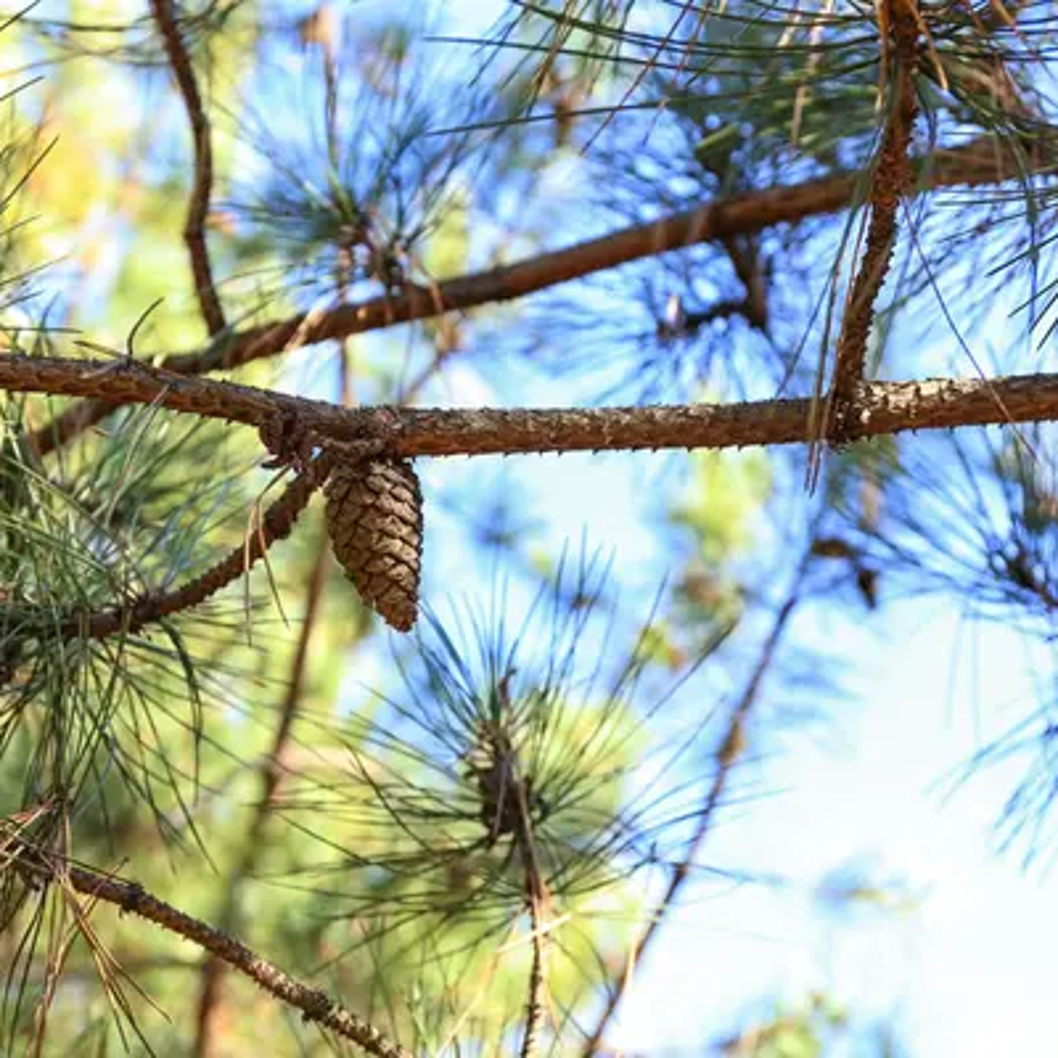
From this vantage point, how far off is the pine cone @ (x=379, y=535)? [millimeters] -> about 1096 millimeters
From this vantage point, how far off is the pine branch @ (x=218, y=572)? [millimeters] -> about 1190 millimeters
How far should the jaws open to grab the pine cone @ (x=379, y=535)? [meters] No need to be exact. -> about 0.03 meters
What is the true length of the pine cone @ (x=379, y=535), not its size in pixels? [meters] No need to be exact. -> about 0.06 meters
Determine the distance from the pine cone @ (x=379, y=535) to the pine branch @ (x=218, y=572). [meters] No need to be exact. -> about 0.11 meters
